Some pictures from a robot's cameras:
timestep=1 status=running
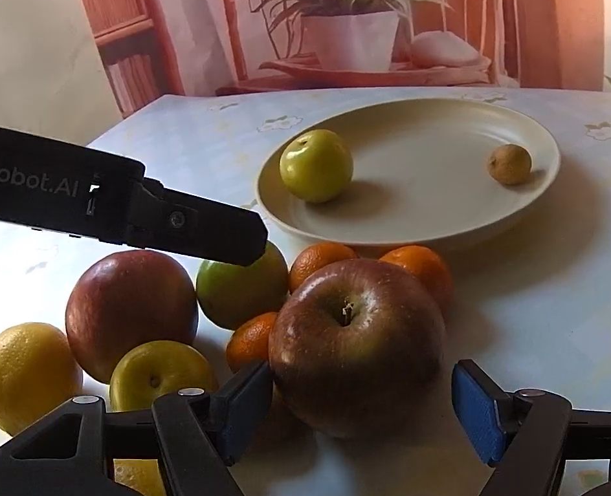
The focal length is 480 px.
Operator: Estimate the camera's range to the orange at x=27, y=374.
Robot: approximately 7.6 inches
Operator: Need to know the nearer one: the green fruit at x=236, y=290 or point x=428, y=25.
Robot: the green fruit at x=236, y=290
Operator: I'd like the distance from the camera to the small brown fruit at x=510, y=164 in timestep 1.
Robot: approximately 10.7 inches
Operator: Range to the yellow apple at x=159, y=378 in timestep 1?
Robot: approximately 6.9 inches
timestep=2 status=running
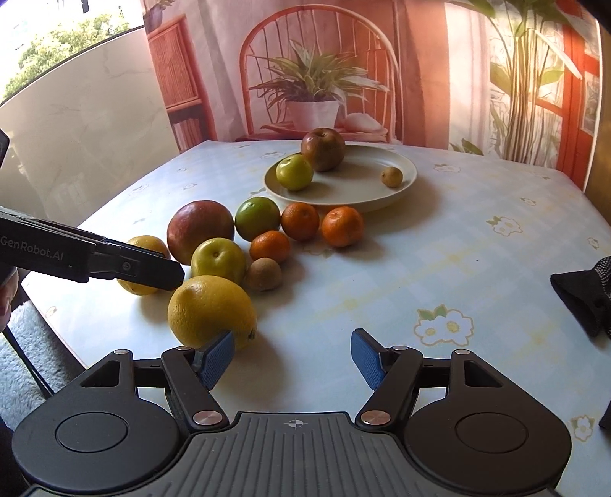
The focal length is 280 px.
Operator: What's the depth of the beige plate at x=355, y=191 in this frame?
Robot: approximately 13.3 inches
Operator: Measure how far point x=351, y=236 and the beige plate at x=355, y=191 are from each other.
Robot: approximately 4.4 inches
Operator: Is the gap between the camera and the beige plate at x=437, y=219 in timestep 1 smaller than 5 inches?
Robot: no
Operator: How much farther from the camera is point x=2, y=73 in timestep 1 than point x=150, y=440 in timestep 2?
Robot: 32.7 inches
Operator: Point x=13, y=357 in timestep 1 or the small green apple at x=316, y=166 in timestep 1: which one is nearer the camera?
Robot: point x=13, y=357 in timestep 1
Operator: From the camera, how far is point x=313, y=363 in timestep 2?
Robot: approximately 7.2 inches
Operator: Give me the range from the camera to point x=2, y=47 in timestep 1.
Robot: approximately 33.6 inches
